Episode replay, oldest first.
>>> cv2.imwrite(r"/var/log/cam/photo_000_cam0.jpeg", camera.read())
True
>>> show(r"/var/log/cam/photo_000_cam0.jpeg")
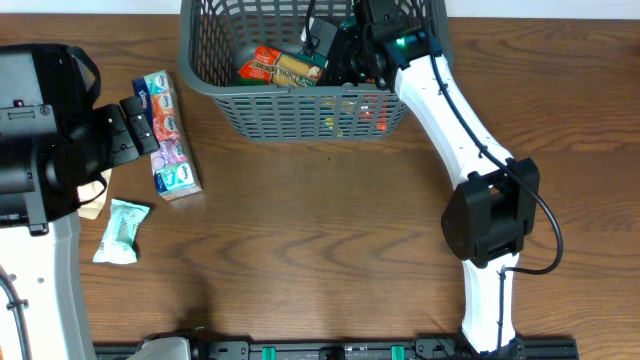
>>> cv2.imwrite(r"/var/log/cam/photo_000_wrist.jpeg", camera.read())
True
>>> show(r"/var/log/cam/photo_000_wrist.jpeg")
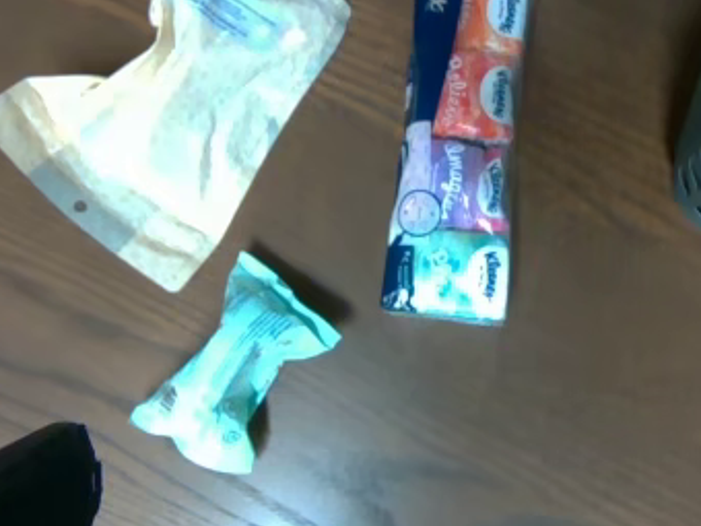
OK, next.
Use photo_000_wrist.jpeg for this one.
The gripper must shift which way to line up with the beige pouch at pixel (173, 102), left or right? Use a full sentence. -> With the gripper as reference, the beige pouch at pixel (173, 102) sits to the left.
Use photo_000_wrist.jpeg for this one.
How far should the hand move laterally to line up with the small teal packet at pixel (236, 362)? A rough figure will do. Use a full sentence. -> The lateral shift required before the jaws line up with the small teal packet at pixel (236, 362) is 10 centimeters left.
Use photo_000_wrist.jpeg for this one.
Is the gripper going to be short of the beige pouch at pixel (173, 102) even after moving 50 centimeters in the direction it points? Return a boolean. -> false
